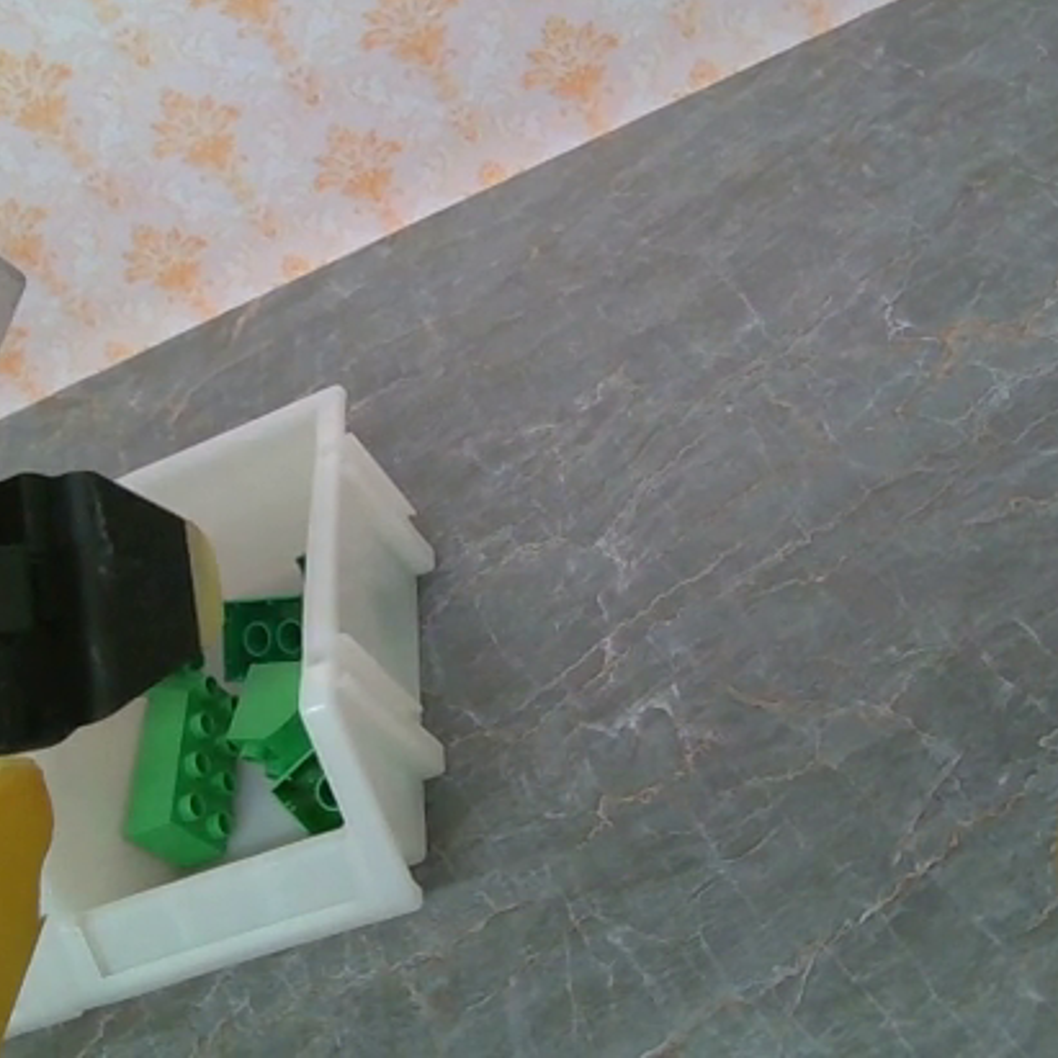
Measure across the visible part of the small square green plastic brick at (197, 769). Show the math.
Actual size ~ 3.5 cm
Edges: (136, 760), (235, 775)
Size in pixels = sqrt((235 - 136)**2 + (775 - 760)**2) = 100 px
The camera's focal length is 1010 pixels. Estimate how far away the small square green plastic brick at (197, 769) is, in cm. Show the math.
Depth = focal length * actual size / size in pixels = 1010 * 3.5 / 100 = 35.4 cm
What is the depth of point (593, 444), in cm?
42.1
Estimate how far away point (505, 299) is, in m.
0.516
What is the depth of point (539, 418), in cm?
44.5
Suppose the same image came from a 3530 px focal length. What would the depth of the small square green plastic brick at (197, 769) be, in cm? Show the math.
Depth = focal length * actual size / size in pixels = 3530 * 3.5 / 100 = 123.5 cm
